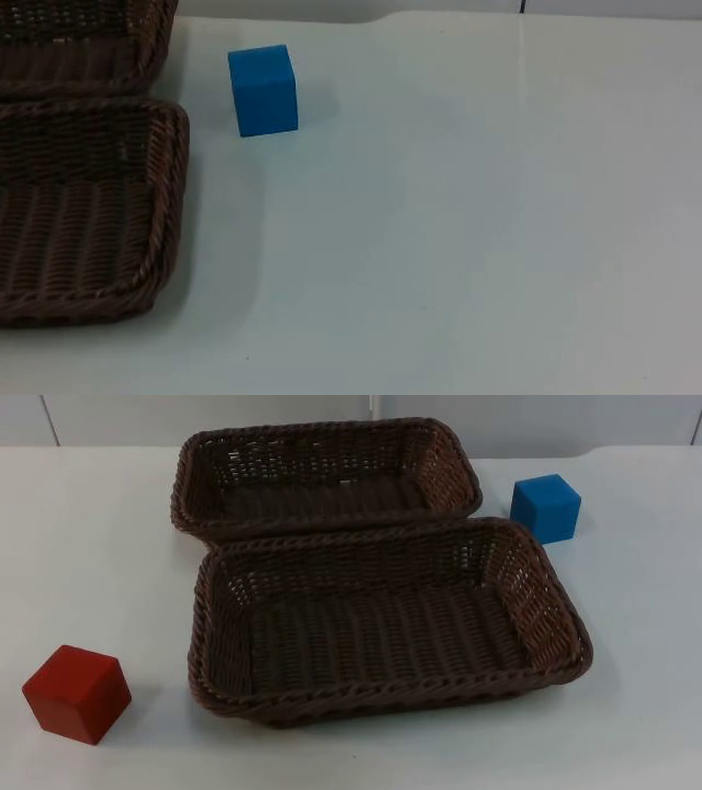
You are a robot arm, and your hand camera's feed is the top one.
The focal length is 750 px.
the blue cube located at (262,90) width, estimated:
4.9 cm
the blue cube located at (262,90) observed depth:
58.4 cm
